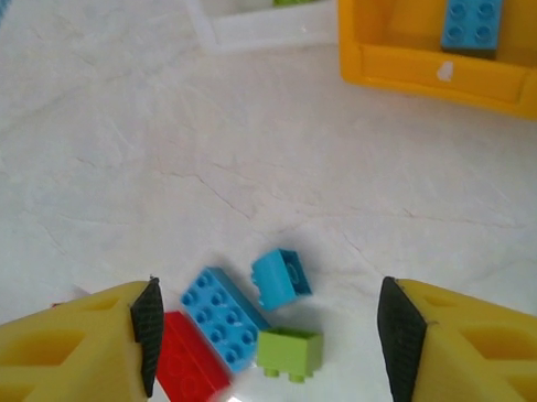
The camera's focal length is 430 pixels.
Question: Would moving the small lime brick at <290, 352> a bit to the right, as the camera sees it, bring it sideways closer to the red brick at <191, 359>?
Answer: No.

Question: So that the arms' paths don't cross, which object should the left-hand arm in the image handle, the red brick at <191, 359> or the small cyan brick at <282, 275>?
Answer: The red brick.

